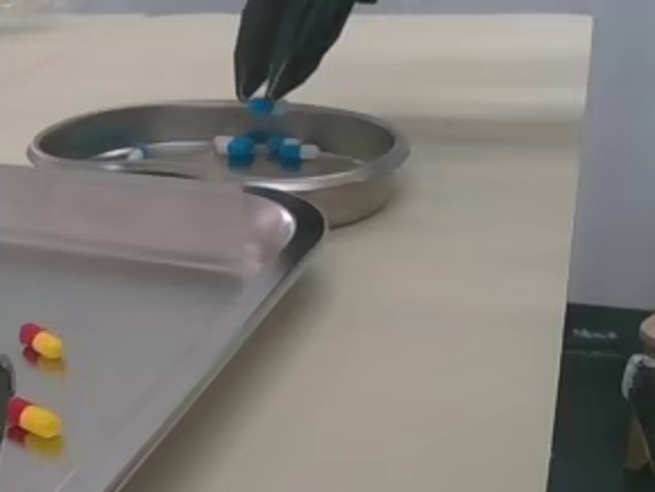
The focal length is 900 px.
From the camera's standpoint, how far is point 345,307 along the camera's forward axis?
31.5 centimetres

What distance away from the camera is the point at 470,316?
30.7 cm

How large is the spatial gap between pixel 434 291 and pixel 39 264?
0.153 meters

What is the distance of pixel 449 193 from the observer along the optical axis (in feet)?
1.337

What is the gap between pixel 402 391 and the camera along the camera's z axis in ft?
0.878

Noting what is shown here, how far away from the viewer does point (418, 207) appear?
0.395 metres

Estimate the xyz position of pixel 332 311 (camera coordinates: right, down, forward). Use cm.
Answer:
(0.1, 2.3, 31.3)

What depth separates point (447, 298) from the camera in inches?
12.61

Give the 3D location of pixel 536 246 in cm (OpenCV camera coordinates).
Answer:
(8.1, 0.0, 35.9)

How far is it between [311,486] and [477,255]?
150mm

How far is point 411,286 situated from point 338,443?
0.318ft

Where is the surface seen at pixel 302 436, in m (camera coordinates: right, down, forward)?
(-0.007, 0.053, 0.246)

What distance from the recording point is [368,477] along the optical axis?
0.758 ft

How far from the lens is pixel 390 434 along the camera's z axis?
0.247 m

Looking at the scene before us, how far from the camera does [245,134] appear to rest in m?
0.455
